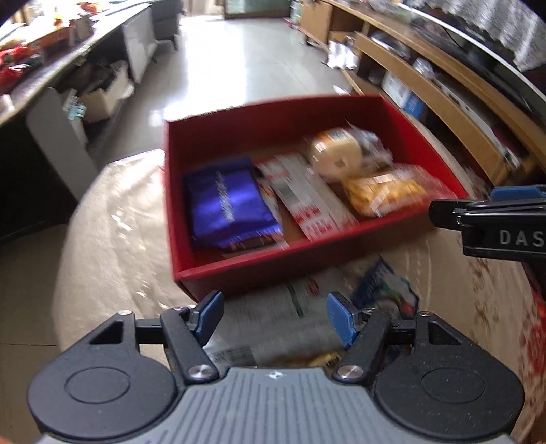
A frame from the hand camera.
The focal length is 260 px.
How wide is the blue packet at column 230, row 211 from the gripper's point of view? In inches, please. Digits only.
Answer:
2.6
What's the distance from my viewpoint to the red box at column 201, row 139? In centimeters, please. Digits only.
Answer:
25.3
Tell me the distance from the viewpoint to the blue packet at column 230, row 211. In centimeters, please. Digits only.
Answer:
21.3
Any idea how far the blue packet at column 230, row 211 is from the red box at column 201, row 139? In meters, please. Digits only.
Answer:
0.102
